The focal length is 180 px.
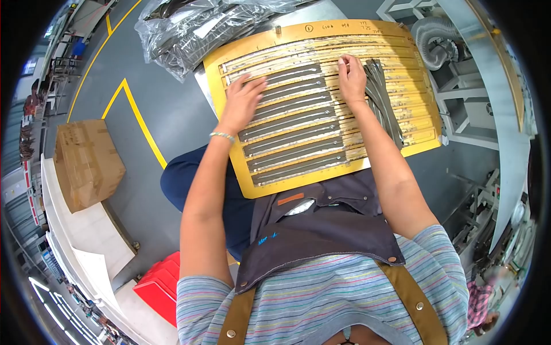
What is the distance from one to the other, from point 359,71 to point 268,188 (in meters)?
0.387

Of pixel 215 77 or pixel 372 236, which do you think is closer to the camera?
pixel 372 236

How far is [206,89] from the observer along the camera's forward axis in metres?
0.426

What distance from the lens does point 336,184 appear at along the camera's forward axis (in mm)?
469

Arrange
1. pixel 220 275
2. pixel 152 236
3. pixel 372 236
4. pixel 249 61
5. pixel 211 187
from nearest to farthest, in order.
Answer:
pixel 372 236, pixel 220 275, pixel 211 187, pixel 249 61, pixel 152 236

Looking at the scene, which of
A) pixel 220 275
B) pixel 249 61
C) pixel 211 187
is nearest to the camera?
pixel 220 275

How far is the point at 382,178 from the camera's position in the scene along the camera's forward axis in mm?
315

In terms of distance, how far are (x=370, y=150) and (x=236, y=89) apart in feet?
1.115

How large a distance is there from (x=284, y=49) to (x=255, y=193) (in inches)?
16.00

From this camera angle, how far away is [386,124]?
1.323 feet

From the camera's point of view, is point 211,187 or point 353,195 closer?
point 211,187

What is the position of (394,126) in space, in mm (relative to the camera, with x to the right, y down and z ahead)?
(343, -148, 394)

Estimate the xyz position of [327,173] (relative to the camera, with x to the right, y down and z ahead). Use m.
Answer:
(0.146, -0.015, 0.453)

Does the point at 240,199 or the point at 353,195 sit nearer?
the point at 353,195

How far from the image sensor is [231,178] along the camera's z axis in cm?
47.3

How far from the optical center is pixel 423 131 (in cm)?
39.9

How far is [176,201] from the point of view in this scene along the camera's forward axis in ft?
1.380

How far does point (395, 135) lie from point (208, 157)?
494 mm

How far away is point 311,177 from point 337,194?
0.085 meters

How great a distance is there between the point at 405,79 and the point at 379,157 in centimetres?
32.5

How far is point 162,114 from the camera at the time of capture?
987mm

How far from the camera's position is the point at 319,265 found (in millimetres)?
220

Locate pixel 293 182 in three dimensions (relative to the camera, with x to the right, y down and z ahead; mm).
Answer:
(54, 8, 465)
